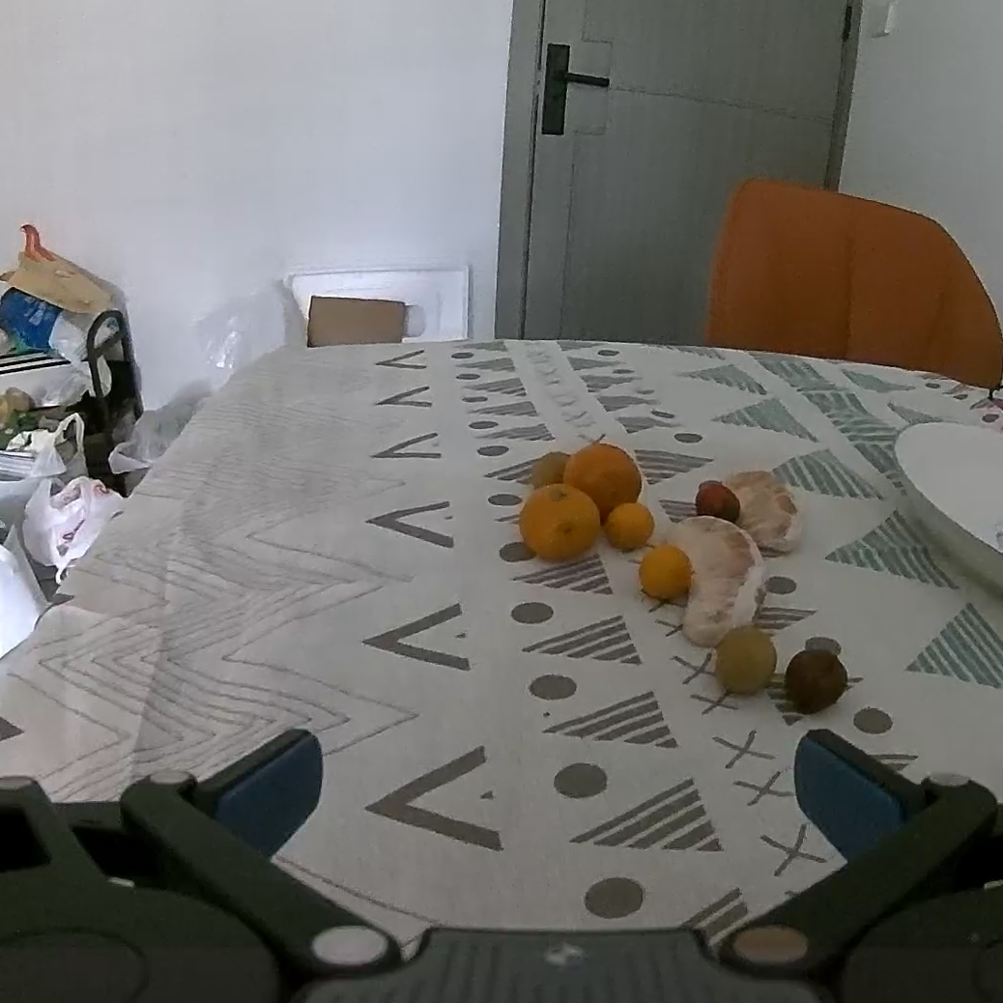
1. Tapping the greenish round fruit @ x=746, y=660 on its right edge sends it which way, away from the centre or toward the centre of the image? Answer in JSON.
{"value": "toward the centre"}
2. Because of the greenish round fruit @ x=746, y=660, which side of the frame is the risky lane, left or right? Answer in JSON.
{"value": "right"}
